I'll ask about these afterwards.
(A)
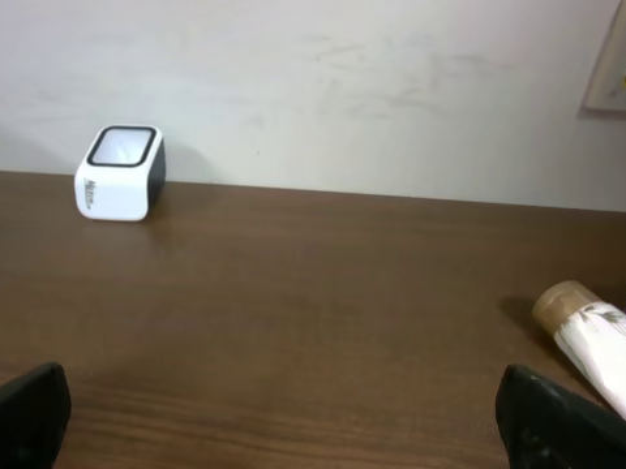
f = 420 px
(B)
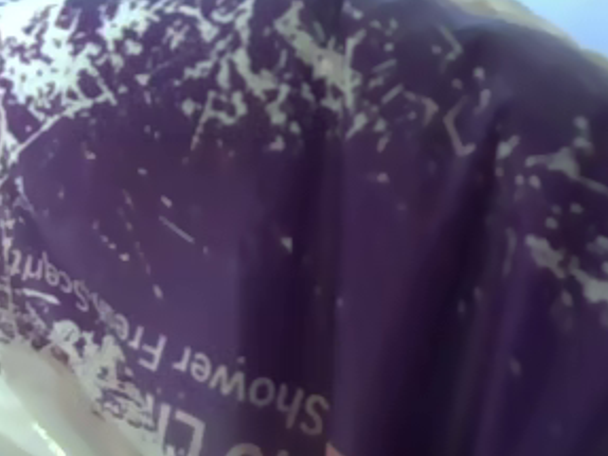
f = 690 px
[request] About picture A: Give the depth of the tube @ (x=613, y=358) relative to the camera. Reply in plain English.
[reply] About 321 millimetres.
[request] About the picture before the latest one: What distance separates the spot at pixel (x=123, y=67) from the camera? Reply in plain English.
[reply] I'd estimate 557 millimetres.
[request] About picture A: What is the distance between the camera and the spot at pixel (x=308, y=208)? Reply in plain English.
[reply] Estimated at 579 millimetres.
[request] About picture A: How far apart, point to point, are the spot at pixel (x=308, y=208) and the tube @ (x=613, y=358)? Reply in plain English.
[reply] approx 362 millimetres
